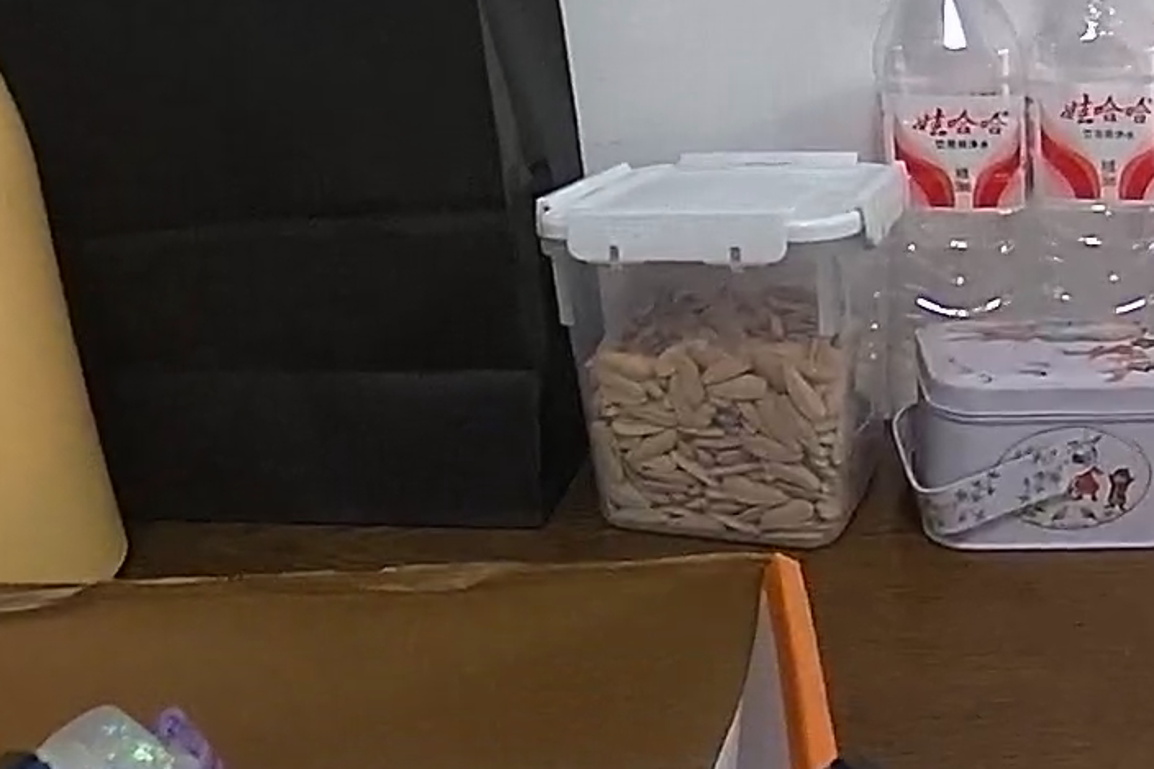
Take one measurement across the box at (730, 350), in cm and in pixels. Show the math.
Physical size ≈ 11.0 cm
Edges: (576, 350), (882, 350)
Size in pixels = 882 - 576 = 306 px
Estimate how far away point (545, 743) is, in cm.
30.8
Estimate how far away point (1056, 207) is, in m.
0.42
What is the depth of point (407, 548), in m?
0.47
